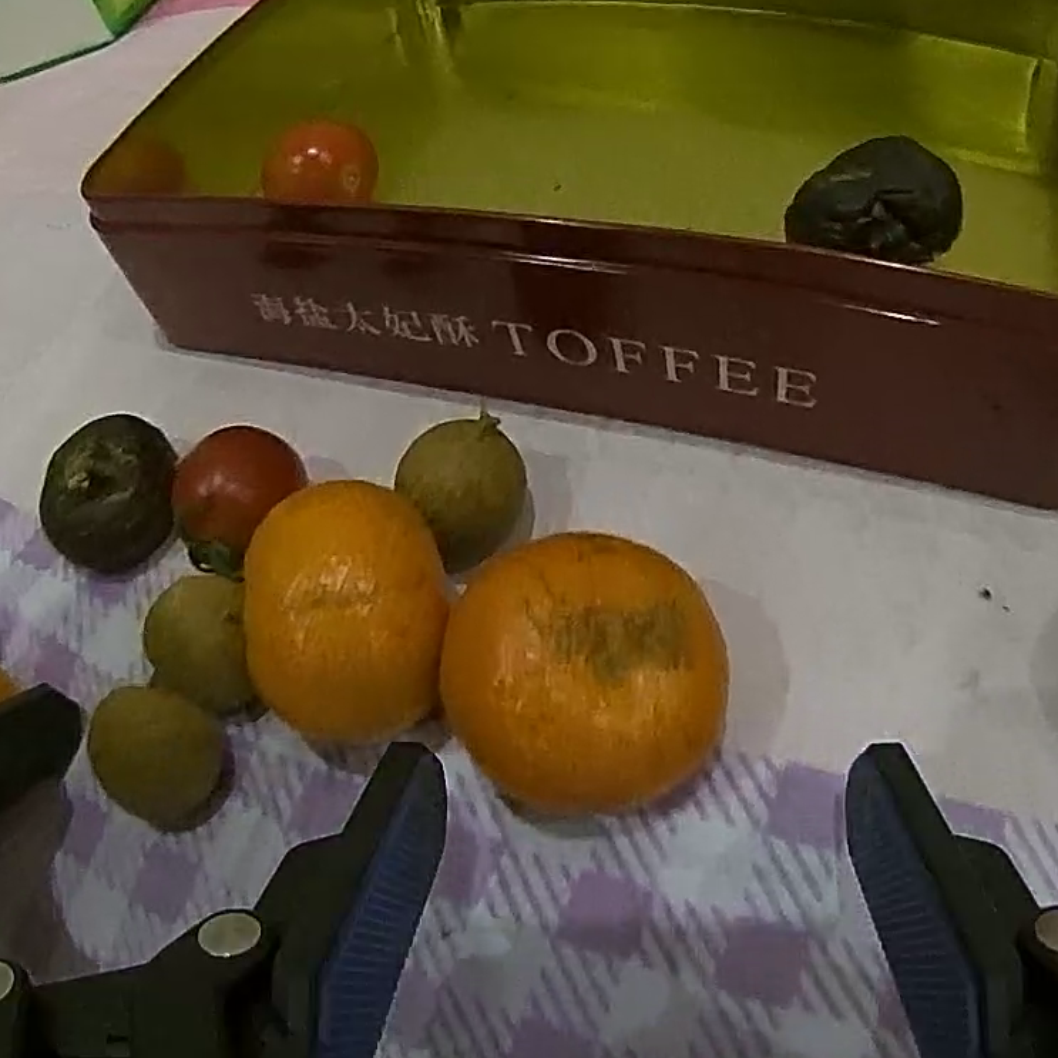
**Question:** If this shot were displayed mirrored, like a selfie preview, is the larger orange mandarin at x=581, y=645 on the left or right of the small red tomato at x=321, y=163?
**Answer:** left

**Question:** If a second camera were placed far out along the first camera's view direction, facing back at it, which object would it see as more distant, the small red tomato at x=321, y=163 or the larger orange mandarin at x=581, y=645?
**Answer:** the larger orange mandarin

**Question:** If the gripper were directly over the small red tomato at x=321, y=163 but should be over the larger orange mandarin at x=581, y=645, which way should it shift to correct the error, left or right?
**Answer:** right

